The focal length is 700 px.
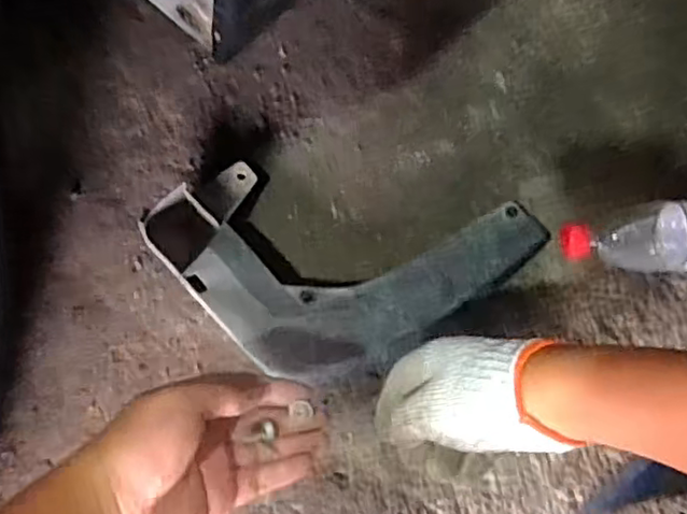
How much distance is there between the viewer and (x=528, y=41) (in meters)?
0.781

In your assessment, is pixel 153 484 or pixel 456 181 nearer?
pixel 153 484

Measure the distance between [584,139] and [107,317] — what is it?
0.511m

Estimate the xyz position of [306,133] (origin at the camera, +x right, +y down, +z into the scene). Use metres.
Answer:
(-0.039, -0.128, 0.726)

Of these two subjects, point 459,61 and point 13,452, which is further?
point 459,61

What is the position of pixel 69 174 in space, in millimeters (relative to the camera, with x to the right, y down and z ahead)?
(-272, -82, 696)

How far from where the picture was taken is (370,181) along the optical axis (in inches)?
27.73

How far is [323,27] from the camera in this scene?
0.775m

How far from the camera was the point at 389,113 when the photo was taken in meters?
0.736

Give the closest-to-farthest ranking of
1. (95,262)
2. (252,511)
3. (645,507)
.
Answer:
(645,507), (252,511), (95,262)

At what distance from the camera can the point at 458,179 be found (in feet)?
2.339

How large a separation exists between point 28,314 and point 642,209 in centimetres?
59.7

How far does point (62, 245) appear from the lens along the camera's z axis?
0.673 meters

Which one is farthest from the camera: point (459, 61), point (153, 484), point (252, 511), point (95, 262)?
point (459, 61)

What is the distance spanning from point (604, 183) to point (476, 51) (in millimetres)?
204

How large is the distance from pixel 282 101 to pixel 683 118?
42.0 cm

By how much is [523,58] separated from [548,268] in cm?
24.9

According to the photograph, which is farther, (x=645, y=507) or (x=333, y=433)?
(x=333, y=433)

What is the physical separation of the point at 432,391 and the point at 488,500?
0.240 metres

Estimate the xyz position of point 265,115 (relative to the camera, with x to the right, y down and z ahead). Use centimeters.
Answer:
(-8.2, -14.8, 73.2)

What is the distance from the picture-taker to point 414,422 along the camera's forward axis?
1.354 feet

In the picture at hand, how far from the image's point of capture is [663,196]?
707 mm

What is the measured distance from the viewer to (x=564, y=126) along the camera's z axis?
0.738 metres
